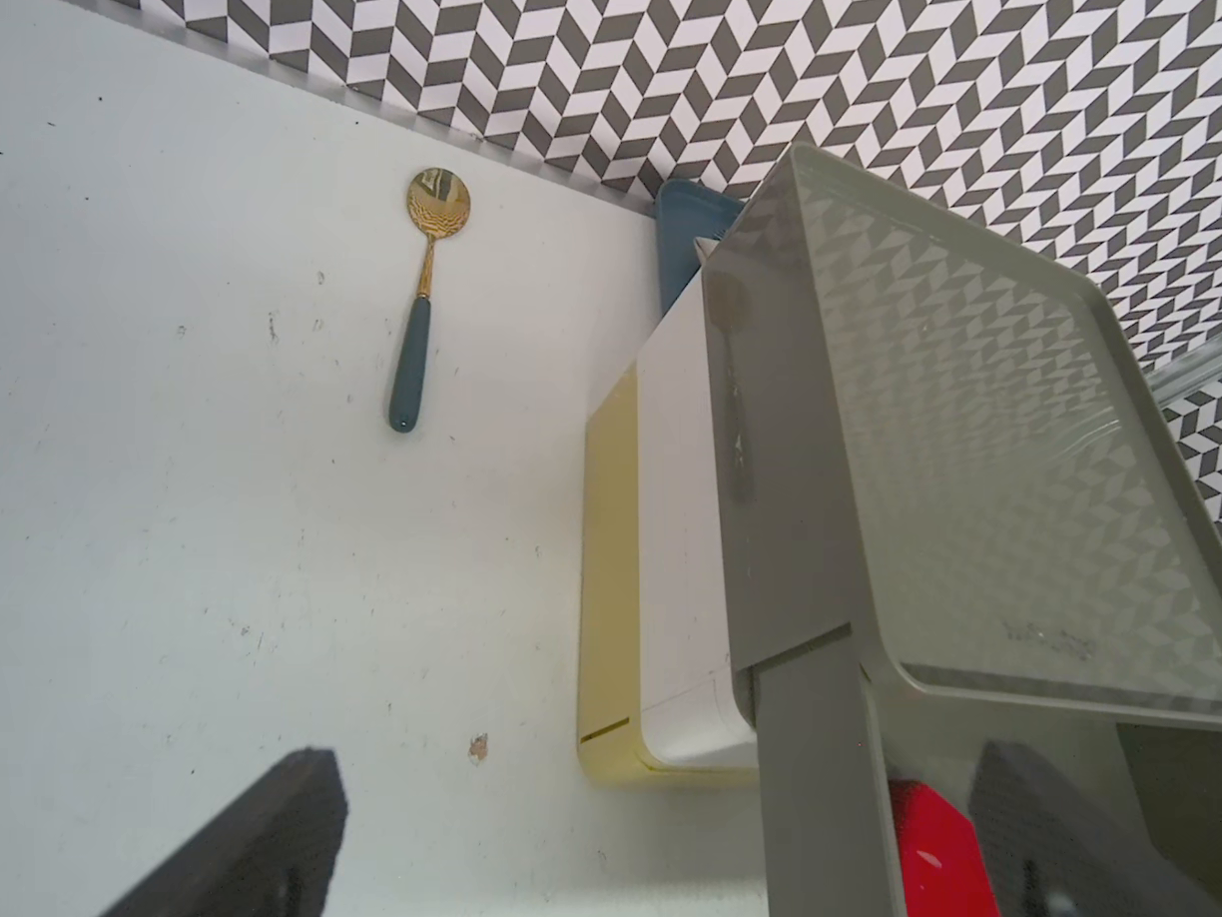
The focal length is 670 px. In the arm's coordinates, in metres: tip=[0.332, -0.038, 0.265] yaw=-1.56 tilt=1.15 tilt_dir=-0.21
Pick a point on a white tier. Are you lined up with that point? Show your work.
White tier: pixel (678, 488)
Going straight down, the gripper lands at: (361, 856)
Gap right in the picture ≈ 0.094 m
Gap up in the picture ≈ 0.128 m
Picture right, in the arm's axes = (cos(yaw), sin(yaw)) = (cos(-1.56), sin(-1.56)) = (0.011, -1.000)
Picture up, in the arm's axes = (-sin(yaw), cos(yaw)) = (1.000, 0.011)
Move = gap right * picture right + gap up * picture up = 0.094 * (0.011, -1.000) + 0.128 * (1.000, 0.011) = (0.129, -0.093) m
Target = tip + move = (0.332, -0.038) + (0.129, -0.093) = (0.461, -0.131) m
Length of the move = sqrt(0.129^2 + (-0.093)^2) = 0.159 m
Lined up (within 0.02 m)? 0.159 >= 0.02, so no
